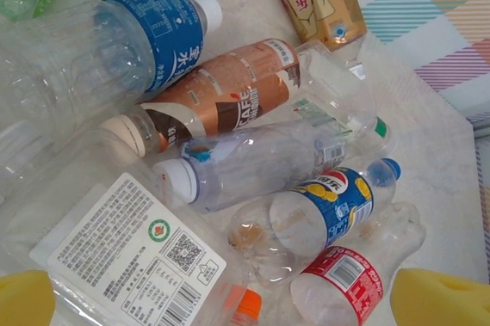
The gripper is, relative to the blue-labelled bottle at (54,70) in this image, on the right.
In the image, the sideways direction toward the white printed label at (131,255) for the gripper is left.
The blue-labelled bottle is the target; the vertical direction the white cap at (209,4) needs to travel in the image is down.
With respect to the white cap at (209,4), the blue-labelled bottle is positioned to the left in the frame.
